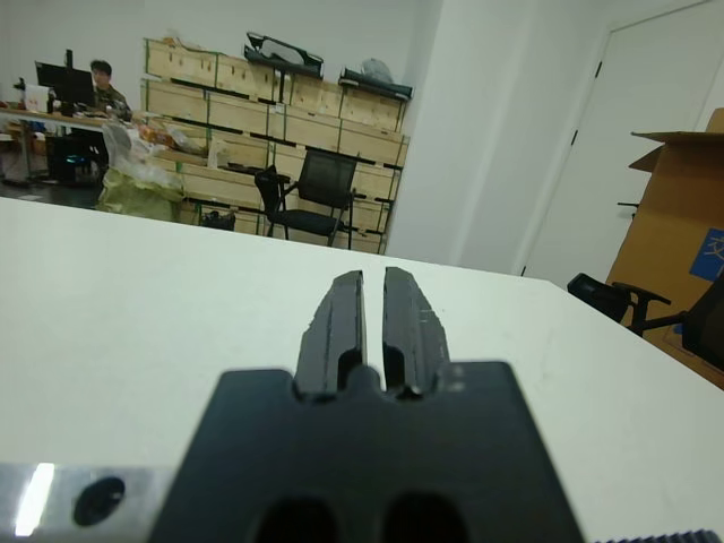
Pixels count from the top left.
<question>What depth would a depth sensor at the camera report for point (325, 272) in meters? Roughly is fine.</question>
<answer>0.5 m.</answer>
<question>I'd like the distance from the camera to point (352, 94). I need it in meters. Roughly is fine.</question>
<answer>2.3 m.</answer>
<question>How far back from the lens is point (456, 109) in meters? Roughly is fine.</question>
<answer>2.2 m.</answer>
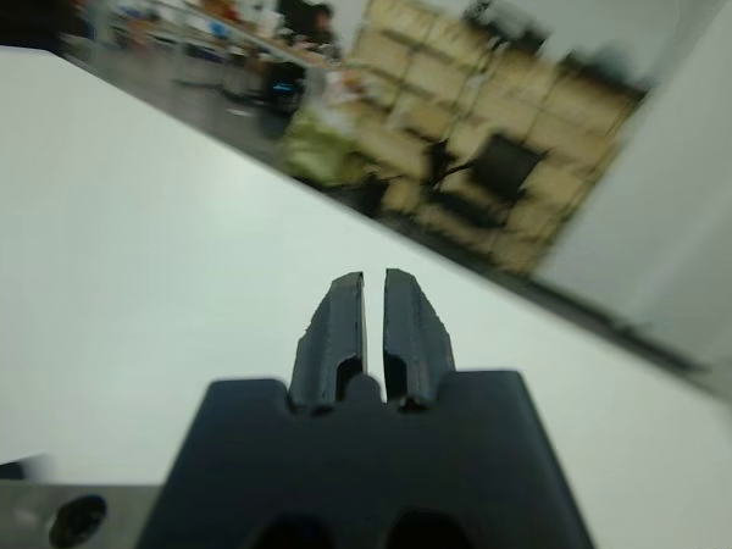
<question>What depth would a depth sensor at the camera report for point (240, 50) in meters? Roughly is fine.</question>
<answer>3.9 m.</answer>
<question>I'd like the distance from the camera to point (489, 110). I need it in meters. Roughly is fine.</question>
<answer>2.3 m.</answer>
<question>How far back from the lens is point (179, 92) in meters? Roughly is fine.</question>
<answer>3.2 m.</answer>
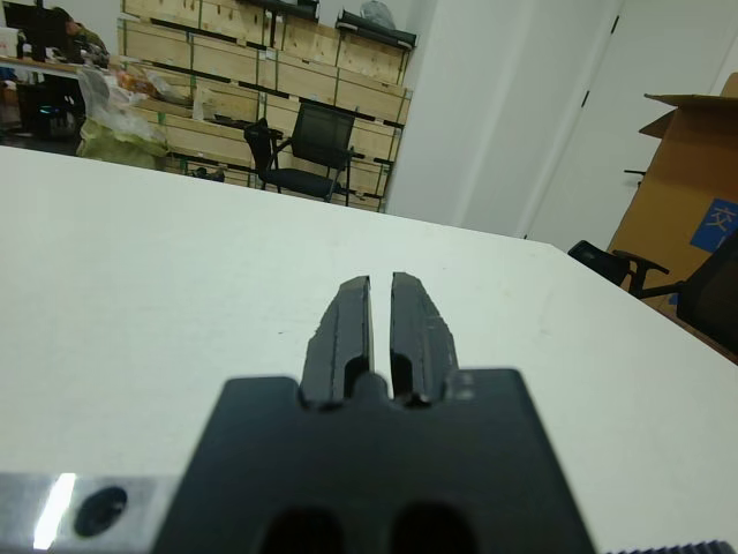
<question>What depth would a depth sensor at the camera report for point (718, 448) in meters? Roughly is fine.</question>
<answer>0.2 m.</answer>
<question>I'd like the distance from the camera to point (663, 23). I need it in meters. Roughly is fine.</question>
<answer>1.6 m.</answer>
<question>How far back from the lens is point (42, 300) in meters? Roughly is fine.</question>
<answer>0.2 m.</answer>
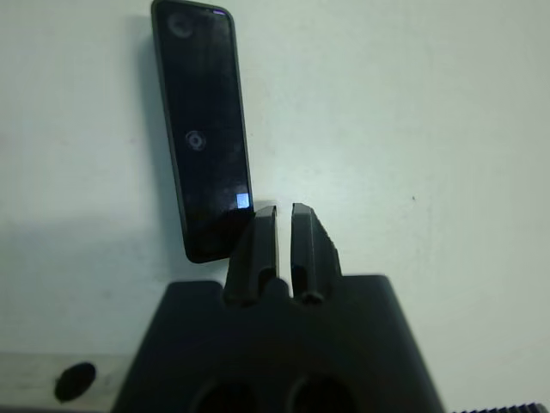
<question>What depth would a depth sensor at the camera report for point (508, 50) in meters? Roughly is fine.</question>
<answer>0.2 m.</answer>
<question>I'd like the distance from the camera to point (489, 162). I need it in meters. Roughly is fine.</question>
<answer>0.2 m.</answer>
<question>How far back from the lens is point (90, 50) in meters? Roughly is fine.</question>
<answer>0.1 m.</answer>
